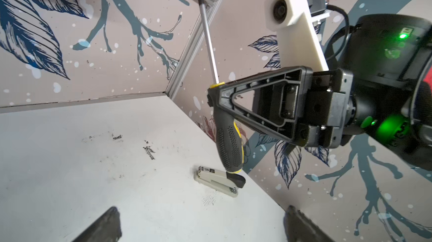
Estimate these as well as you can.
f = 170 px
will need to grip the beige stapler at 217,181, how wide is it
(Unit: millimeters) Just about 56 millimeters.
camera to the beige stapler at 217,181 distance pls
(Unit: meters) About 0.490 meters.
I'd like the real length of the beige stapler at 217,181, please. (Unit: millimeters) Maybe 144 millimeters.
